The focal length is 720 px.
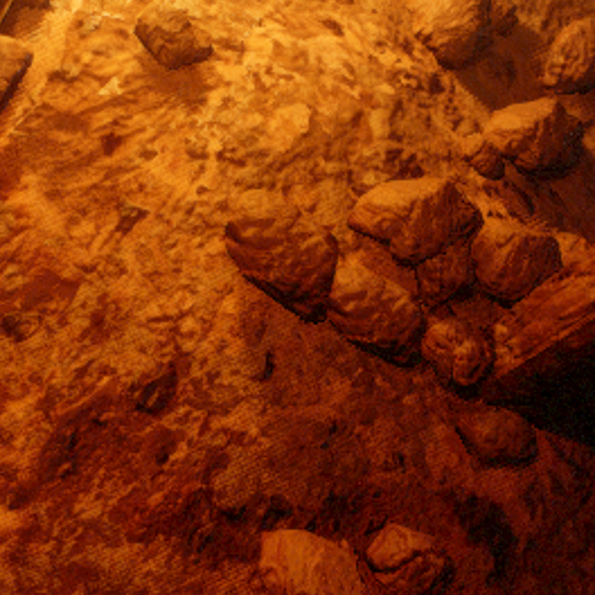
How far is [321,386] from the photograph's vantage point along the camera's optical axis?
1.85 metres

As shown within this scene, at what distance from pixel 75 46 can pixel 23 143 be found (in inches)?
14.6

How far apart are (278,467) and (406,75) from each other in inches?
56.7

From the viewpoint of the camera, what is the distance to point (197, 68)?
2.20 m

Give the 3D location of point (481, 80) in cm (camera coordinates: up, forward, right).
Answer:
(78, 263, 65)

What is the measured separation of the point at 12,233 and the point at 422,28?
5.18ft

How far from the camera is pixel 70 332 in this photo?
1825 mm

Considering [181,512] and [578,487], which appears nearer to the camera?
[181,512]

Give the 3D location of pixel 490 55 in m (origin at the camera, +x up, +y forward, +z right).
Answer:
(0.90, 2.72, 0.70)

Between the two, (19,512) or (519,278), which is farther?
(519,278)

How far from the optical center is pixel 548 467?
6.53 feet

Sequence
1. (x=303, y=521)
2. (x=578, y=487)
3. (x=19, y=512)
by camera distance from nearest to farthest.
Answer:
(x=19, y=512) → (x=303, y=521) → (x=578, y=487)

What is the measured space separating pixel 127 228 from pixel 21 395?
51 cm

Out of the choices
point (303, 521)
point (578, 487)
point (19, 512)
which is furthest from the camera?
point (578, 487)

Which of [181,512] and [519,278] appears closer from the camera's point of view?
[181,512]

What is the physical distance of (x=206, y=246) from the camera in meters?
1.91

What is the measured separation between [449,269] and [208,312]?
0.67 m

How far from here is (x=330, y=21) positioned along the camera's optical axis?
2.48 m

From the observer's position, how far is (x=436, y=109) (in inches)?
96.3

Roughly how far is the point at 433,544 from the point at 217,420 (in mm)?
596

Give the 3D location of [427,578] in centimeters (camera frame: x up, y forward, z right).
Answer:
(-65, 171, 29)

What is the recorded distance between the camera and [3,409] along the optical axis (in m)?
1.73

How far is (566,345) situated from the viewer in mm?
1649
